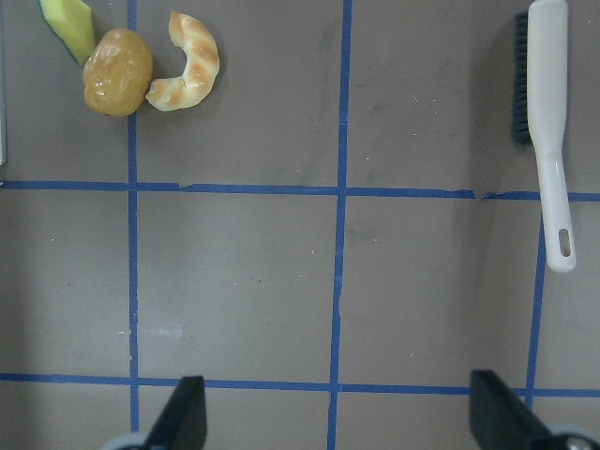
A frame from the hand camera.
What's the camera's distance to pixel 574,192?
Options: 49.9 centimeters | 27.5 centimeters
49.9 centimeters
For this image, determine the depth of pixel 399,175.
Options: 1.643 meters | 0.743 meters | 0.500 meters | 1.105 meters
0.500 meters
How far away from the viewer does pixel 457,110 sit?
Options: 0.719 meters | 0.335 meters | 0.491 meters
0.491 meters
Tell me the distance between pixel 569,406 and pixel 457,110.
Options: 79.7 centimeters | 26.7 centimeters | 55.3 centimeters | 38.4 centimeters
38.4 centimeters
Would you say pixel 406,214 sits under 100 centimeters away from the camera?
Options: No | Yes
Yes
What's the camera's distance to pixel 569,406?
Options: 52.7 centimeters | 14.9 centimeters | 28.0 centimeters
52.7 centimeters
